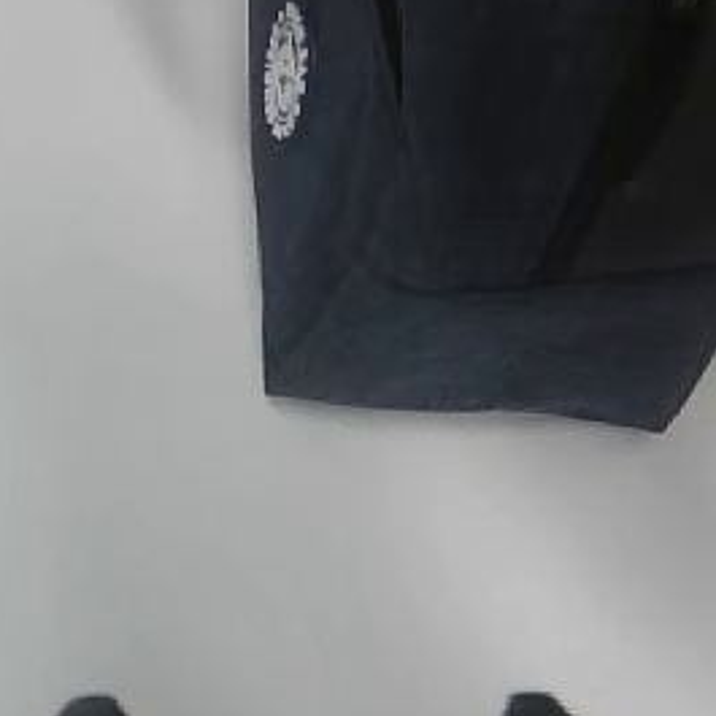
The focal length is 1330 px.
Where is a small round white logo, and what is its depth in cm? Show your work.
Location: (290, 44)
Edges: (277, 139), (294, 5)
Size in the image = √((294 − 277)² + (139 − 5)²) = 135 px
Physical size ≈ 3.5 cm
Distance from the camera = focal length × physical size / size in the image = 1330 × 3.5 / 135 = 34.5 cm
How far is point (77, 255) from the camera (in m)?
0.416
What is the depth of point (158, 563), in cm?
38.3
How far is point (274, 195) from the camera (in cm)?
38.0
